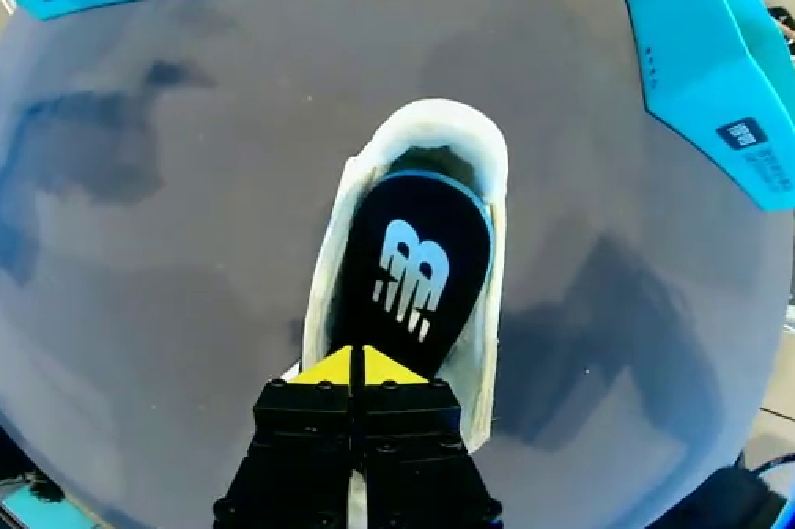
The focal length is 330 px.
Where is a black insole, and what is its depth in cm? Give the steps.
Position in the image: (416, 263)
Endpoints: (345, 251), (478, 289)
Size in pixels = sqrt((478 - 345)^2 + (289 - 251)^2) = 138 px
Real size ≈ 5.3 cm
Depth = focal length * real size / size in pixels = 330 * 5.3 / 138 = 12.7 cm
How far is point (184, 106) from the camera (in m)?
0.220
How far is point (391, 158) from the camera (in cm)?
11.3
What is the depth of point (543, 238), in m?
0.210
